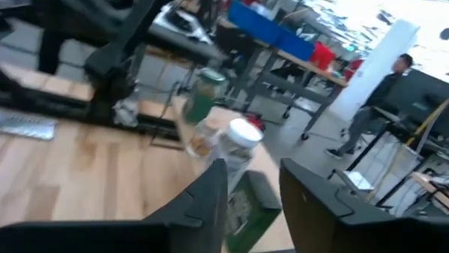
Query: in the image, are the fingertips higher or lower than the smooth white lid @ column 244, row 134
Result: Lower
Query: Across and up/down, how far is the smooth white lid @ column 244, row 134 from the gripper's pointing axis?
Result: 4mm right, 59mm down
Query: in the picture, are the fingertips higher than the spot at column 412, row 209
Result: Yes
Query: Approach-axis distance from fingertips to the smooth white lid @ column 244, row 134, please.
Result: 189mm
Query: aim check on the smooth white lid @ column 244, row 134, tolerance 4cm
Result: No
